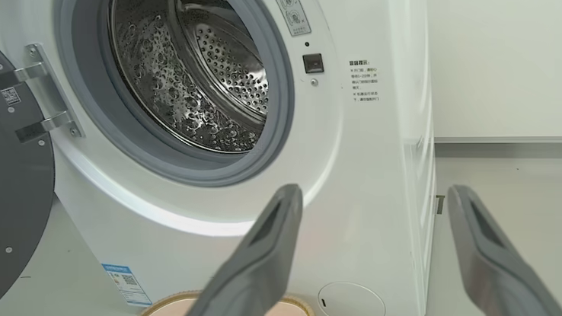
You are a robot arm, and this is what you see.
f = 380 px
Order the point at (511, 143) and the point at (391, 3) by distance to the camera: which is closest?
The point at (391, 3).
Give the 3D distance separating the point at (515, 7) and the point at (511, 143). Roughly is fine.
~35 cm.
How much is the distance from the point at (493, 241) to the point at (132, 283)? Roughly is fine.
~78 cm.
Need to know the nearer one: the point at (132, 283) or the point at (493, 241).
The point at (493, 241).
